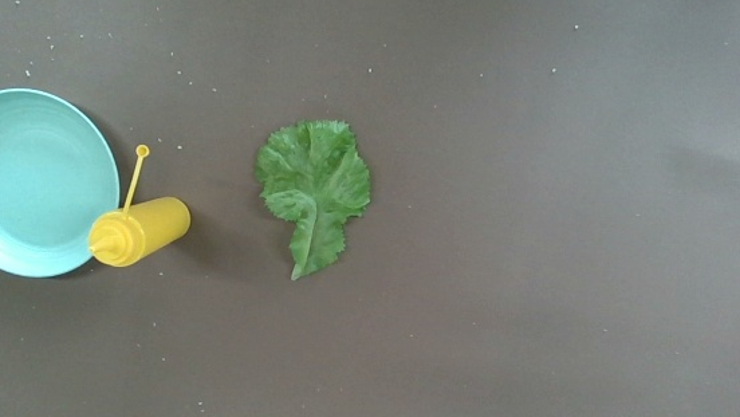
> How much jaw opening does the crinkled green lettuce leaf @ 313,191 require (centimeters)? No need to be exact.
11 centimeters
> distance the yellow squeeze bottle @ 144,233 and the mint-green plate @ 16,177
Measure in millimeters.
233 millimeters
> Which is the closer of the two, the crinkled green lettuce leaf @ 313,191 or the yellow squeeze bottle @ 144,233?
the yellow squeeze bottle
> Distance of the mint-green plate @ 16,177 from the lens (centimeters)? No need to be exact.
56 centimeters
